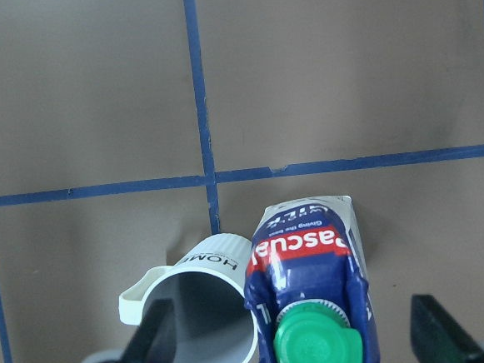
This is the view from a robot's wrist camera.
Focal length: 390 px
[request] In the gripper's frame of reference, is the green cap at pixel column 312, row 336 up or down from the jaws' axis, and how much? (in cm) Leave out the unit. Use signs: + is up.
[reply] -0.8
